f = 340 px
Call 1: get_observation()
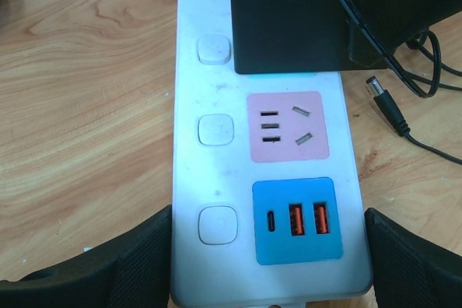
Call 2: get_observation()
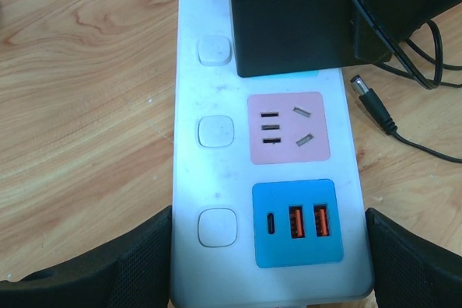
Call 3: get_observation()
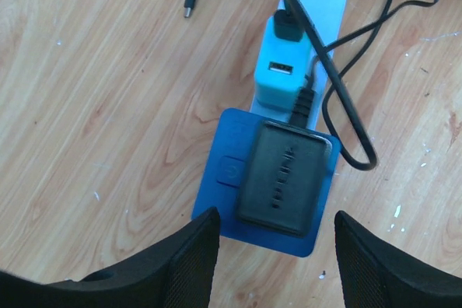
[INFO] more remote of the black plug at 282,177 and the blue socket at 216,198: the blue socket
